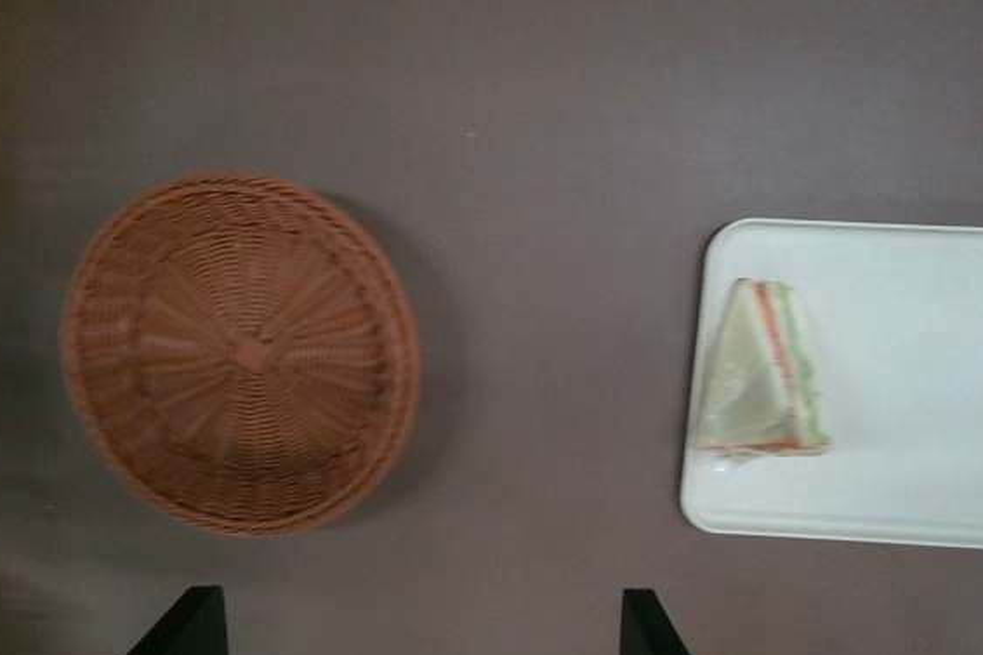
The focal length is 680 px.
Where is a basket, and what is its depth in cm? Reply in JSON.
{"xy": [240, 343], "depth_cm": 56.9}
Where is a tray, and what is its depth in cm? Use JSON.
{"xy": [919, 308], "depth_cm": 53.8}
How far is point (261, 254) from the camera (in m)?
0.555
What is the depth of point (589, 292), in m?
0.556
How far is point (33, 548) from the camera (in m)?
0.642
